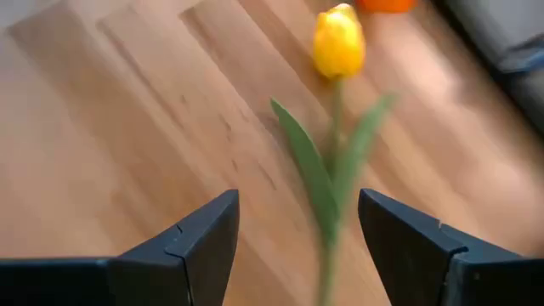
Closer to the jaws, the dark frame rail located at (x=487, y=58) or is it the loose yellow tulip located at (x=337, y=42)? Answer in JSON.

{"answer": "loose yellow tulip"}

